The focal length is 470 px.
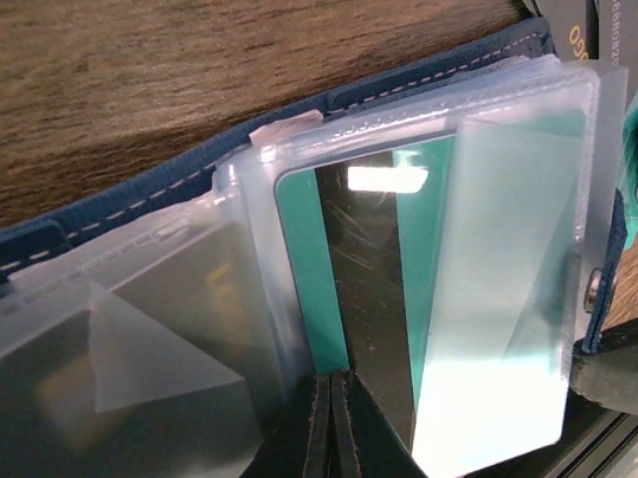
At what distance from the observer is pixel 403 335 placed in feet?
0.298

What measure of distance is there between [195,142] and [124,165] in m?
0.010

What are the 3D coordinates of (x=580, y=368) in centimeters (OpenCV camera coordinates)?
(5.9, 2.9, 10.4)

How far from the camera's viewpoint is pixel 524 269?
0.091 metres

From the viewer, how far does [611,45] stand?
113 mm

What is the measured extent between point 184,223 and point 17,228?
0.020 m

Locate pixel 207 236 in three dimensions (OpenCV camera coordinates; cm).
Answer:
(-1.6, 0.0, 6.8)

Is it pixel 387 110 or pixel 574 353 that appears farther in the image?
pixel 574 353

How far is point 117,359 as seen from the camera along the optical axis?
6.5 centimetres

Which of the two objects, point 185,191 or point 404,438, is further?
point 404,438

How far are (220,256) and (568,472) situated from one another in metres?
0.223

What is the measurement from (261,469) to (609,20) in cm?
12.3

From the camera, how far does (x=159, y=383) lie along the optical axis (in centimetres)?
7.0

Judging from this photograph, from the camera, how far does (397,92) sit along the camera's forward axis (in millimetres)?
79

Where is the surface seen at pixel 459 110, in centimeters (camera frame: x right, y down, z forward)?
(2.3, -2.1, 7.4)

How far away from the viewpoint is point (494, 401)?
0.107m

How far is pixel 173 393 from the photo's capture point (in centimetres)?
7.1

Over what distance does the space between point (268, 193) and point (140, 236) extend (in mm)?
19

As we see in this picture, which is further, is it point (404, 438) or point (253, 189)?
point (404, 438)

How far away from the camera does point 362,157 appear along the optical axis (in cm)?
7.2

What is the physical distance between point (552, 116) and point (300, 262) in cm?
4.9
